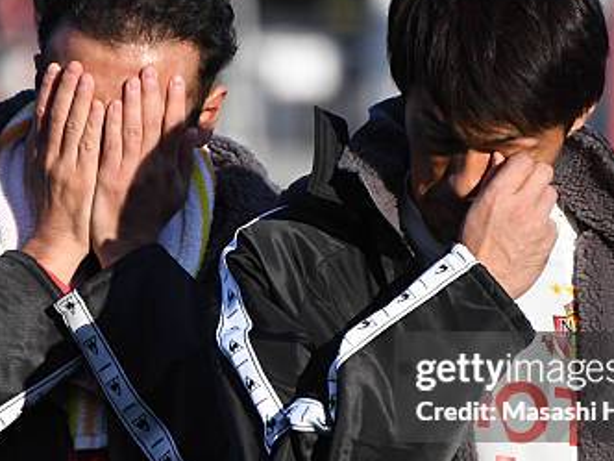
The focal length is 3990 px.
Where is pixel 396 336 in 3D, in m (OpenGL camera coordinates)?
(0.11, -0.13, -5.02)

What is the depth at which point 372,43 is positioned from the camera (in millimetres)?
29041

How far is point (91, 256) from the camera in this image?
6.18 m

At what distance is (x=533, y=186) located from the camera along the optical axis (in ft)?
16.9

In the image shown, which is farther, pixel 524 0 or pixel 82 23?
pixel 82 23

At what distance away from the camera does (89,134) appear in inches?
236

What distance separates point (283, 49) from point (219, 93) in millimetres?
23985

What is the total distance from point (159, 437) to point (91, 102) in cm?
52

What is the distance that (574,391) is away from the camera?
17.5 ft

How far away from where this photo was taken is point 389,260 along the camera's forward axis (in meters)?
5.37

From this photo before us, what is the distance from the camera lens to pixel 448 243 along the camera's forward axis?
5.36 m

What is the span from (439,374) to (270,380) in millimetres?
303

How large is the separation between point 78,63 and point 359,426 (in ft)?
4.21

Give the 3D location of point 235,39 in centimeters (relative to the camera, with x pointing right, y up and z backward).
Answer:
(-12, 31, -649)

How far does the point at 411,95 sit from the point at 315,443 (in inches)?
23.0

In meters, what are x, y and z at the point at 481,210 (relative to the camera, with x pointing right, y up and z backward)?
(0.22, 0.03, -5.11)

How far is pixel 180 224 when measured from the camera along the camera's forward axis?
246 inches

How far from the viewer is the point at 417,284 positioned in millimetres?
5030

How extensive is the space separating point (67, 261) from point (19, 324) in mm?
192

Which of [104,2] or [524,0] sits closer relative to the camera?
[524,0]

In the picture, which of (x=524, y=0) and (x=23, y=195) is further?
(x=23, y=195)
